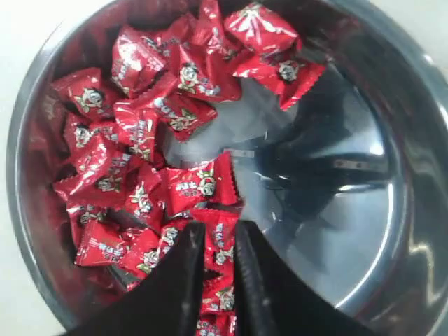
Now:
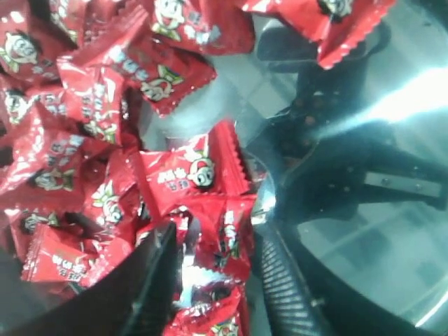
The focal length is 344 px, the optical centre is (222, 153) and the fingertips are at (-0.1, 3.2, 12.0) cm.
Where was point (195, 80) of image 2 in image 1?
[203, 118]
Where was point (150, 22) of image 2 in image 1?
[177, 83]
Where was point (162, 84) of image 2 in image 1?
[184, 120]
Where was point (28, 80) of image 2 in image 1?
[93, 117]
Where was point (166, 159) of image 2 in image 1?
[183, 174]
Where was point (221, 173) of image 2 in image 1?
[220, 188]
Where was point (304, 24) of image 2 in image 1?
[269, 85]
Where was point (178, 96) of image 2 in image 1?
[192, 128]
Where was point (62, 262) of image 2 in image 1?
[106, 248]
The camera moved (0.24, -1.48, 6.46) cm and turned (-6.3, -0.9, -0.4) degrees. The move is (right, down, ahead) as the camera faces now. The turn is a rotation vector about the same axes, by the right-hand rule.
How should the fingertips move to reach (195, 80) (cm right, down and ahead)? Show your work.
Same point in image 1: (203, 118)
Lens distortion: small, but there's too little parallax to triangulate reliably
Estimated depth ≈ 12.4 cm
Right of the camera = (x - centre x) · depth / focal length = (195 - 222) · 12.4 / 344 = -1.0 cm
Down from the camera = (y - centre y) · depth / focal length = (80 - 153) · 12.4 / 344 = -2.6 cm
Offset = (right, down, depth) - fingertips = (-1.0, -2.6, 12.4) - (-0.1, 3.2, 12.0) = (-0.9, -5.8, 0.4) cm
Would closing now pinch that exact spot? no
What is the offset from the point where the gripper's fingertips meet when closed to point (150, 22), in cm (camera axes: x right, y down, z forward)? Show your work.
Same point in image 1: (177, 83)
Lens distortion: small
Without the rotation = (177, 83) rotated by (6.3, 0.9, 0.4) degrees = (182, 42)
Disparity in x = 182 - 150 = 32 px
Pixels from centre = 182 - 222 = -40 px
Depth = (focal length · move right - pixels from centre · move ahead) / disparity = (344 · 0.24 - (-40) · 6.46) / 32 = (82.56 - (-258.4)) / 32 = 340.96 / 32 = 10.7 cm
Right of the camera = (x - centre x) · depth / focal length = (150 - 222) · 10.7 / 344 = -2.2 cm
Down from the camera = (y - centre y) · depth / focal length = (22 - 153) · 10.7 / 344 = -4.1 cm
Offset = (right, down, depth) - fingertips = (-2.2, -4.1, 10.7) - (-0.1, 3.2, 12.0) = (-2.1, -7.3, -1.3) cm
Would closing now pinch that exact spot? no
